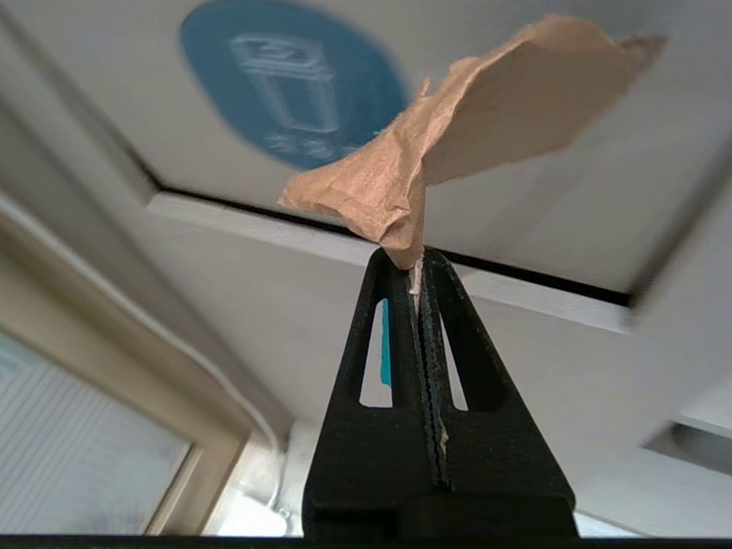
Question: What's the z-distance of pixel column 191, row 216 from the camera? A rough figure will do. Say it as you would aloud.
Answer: Twelve inches

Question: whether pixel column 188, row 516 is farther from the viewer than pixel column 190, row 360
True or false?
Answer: True

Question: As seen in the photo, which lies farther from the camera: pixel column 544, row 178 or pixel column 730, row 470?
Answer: Pixel column 730, row 470

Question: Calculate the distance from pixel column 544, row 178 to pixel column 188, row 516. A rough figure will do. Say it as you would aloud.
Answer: Twenty-nine inches

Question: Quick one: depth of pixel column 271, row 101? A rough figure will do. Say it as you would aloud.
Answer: Eight inches

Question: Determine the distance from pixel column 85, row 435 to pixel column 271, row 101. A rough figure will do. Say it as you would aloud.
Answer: Eighteen inches

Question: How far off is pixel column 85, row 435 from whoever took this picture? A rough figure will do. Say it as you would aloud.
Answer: Twenty inches

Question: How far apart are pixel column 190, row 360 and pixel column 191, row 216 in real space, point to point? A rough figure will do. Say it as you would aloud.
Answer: Ten inches

